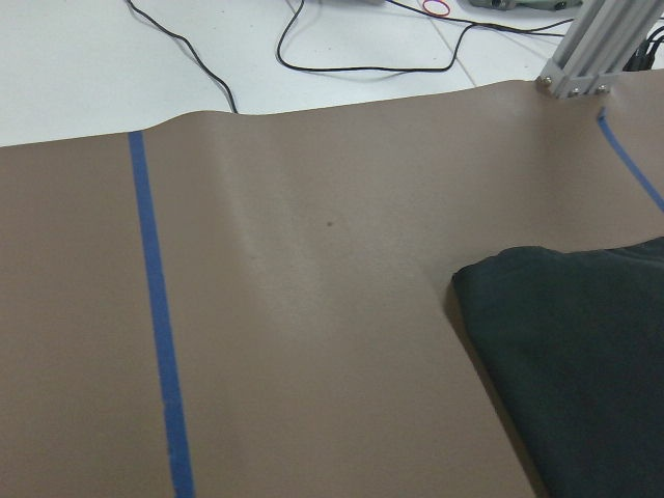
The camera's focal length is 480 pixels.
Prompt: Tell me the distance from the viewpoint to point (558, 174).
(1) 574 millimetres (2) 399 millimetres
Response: (2)

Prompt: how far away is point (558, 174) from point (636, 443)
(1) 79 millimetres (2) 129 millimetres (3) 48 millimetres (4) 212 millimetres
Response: (4)

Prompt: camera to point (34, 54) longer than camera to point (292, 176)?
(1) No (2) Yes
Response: (2)

